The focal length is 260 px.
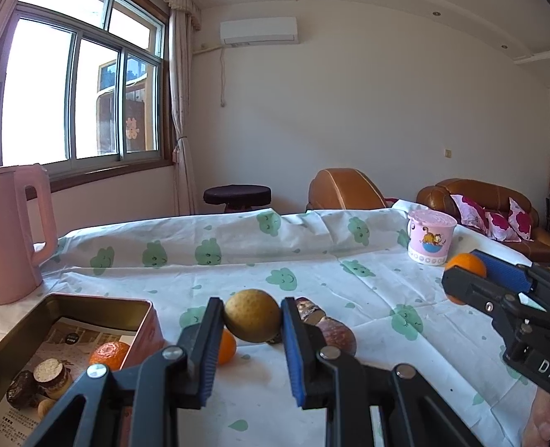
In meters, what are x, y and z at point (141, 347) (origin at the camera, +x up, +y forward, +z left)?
(-0.100, 0.167, 0.107)

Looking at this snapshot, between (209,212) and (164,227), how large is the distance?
2.099 metres

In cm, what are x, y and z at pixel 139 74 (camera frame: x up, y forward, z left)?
(134.8, 171.6, 114.9)

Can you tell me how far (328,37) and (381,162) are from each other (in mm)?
1466

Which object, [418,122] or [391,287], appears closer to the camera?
[391,287]

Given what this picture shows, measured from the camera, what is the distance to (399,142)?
2392 mm

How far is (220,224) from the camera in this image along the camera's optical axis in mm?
441

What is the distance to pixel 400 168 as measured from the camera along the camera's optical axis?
2.468 m

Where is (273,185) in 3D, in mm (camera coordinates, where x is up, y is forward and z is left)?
(396, 2600, 10)

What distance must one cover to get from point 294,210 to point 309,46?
179.7 cm

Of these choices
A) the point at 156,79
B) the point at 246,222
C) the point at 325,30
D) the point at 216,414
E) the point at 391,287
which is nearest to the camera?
the point at 216,414

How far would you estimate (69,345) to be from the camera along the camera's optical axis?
0.182m

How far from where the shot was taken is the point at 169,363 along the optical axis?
66 mm

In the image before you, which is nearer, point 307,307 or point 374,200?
point 307,307

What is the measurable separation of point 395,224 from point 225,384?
47.3cm

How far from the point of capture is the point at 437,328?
239mm

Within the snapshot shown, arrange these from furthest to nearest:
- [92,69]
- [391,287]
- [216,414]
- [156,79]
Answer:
1. [156,79]
2. [92,69]
3. [391,287]
4. [216,414]

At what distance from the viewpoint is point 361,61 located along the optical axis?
2.180 meters

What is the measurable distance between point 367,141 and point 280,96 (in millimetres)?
997

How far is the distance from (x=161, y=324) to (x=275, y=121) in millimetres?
2471

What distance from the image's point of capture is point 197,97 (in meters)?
2.373

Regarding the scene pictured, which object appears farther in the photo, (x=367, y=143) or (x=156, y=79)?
(x=367, y=143)

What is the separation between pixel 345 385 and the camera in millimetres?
61
